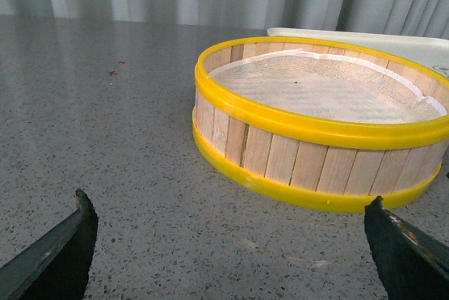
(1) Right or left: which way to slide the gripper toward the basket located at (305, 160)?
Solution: right
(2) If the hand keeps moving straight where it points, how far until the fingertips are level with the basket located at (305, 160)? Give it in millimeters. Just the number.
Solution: 97
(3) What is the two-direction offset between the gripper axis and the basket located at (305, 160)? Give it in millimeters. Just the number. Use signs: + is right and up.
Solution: [60, -41]
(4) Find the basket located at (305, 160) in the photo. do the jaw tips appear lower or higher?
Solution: lower
